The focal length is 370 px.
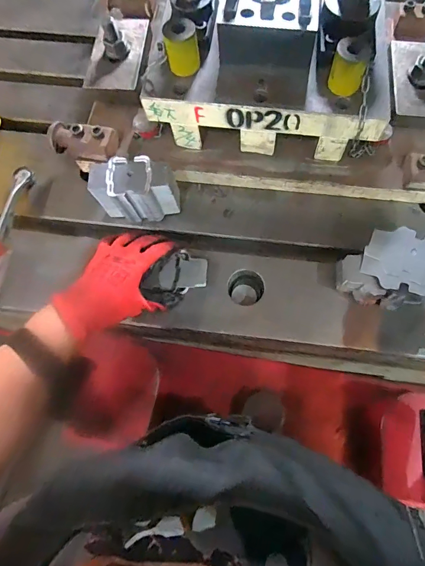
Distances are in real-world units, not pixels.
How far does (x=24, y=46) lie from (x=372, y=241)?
759mm

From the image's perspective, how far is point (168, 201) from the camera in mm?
510

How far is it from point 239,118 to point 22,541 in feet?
1.498

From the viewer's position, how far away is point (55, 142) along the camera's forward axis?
0.545m

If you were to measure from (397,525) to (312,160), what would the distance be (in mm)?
441

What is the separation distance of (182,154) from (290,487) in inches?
17.97

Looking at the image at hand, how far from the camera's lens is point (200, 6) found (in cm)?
46.1

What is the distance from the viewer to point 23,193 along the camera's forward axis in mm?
577

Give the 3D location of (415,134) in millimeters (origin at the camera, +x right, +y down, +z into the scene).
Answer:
(322, -236, 535)

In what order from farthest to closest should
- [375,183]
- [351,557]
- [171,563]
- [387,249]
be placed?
[375,183] > [387,249] > [351,557] > [171,563]

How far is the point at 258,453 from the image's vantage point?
11.98 inches

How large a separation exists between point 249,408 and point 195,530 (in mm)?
314

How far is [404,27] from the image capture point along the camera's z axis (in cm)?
58.1

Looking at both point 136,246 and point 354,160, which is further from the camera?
point 354,160

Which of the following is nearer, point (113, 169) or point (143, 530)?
point (143, 530)

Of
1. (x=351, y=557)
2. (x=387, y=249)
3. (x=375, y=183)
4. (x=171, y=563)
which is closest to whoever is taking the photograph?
(x=171, y=563)

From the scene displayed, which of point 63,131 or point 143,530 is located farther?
point 63,131

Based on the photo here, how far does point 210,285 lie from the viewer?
525mm

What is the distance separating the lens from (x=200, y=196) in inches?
22.13

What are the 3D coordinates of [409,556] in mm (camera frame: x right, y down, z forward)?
(128, 174, 249)

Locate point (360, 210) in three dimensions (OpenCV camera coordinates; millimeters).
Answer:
(225, -111, 533)

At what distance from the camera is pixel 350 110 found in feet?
1.425

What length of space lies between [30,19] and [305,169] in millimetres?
680
